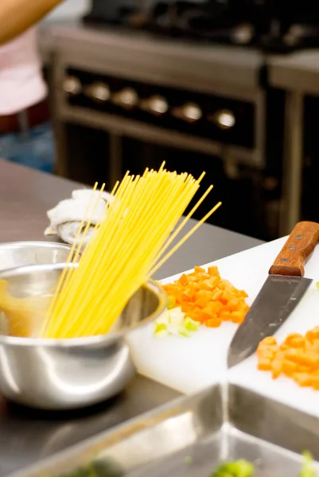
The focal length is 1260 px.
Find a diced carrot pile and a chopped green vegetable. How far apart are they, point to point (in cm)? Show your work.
Diced carrot pile: pixel (208, 297), depth ≈ 154.6 cm
Chopped green vegetable: pixel (175, 323), depth ≈ 154.2 cm
Offset in the image plane ≈ 5.1 cm
Depth offset = 154.6 - 154.2 = 0.4 cm
Straight-line distance = √(offset in the image plane² + depth offset²) = √(5.1² + 0.4²) = 5.1 cm
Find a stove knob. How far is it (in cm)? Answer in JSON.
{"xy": [188, 112], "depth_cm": 315.3}
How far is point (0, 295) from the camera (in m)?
1.451
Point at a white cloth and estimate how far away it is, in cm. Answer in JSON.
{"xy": [75, 215], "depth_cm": 176.2}
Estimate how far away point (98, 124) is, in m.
3.508
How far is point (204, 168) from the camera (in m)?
3.132
